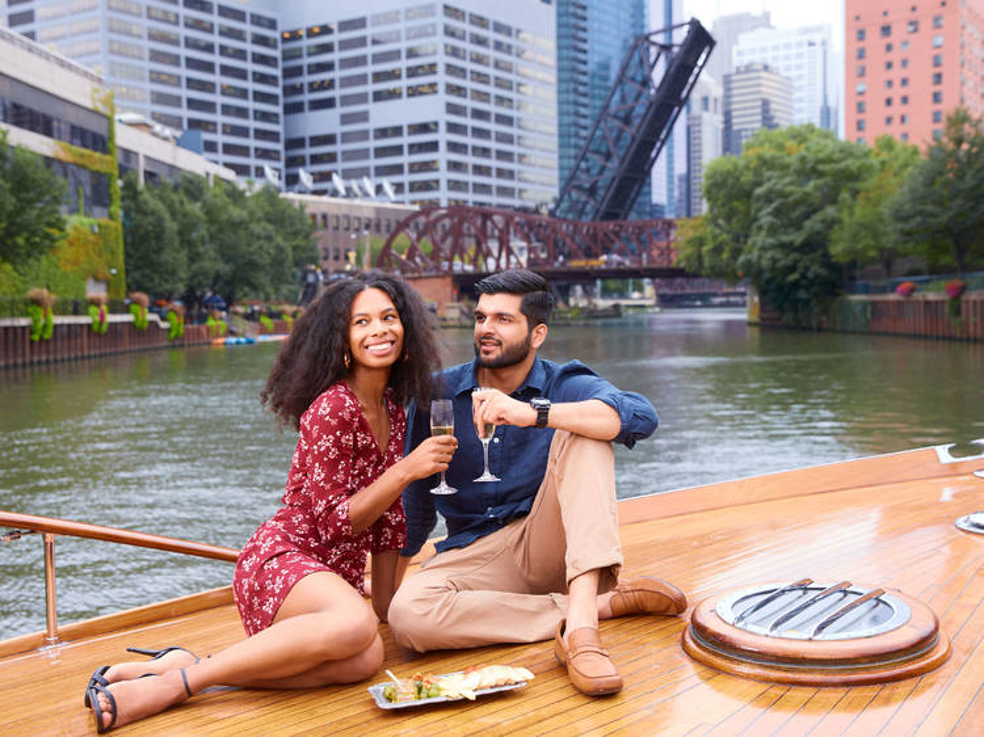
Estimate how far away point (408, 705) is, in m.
2.486
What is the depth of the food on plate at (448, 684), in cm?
250.2
